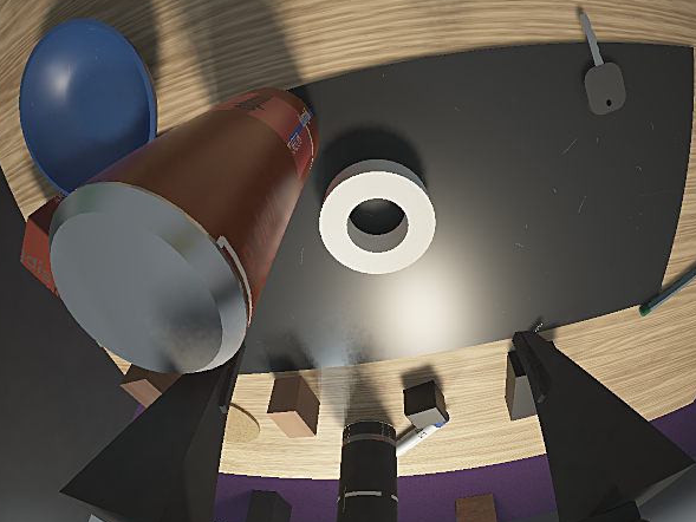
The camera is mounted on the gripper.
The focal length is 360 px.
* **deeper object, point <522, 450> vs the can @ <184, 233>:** Point <522, 450>
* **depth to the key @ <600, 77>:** 14.2 centimetres
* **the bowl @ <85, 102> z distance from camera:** 16.0 centimetres
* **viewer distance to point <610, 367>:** 27.9 centimetres
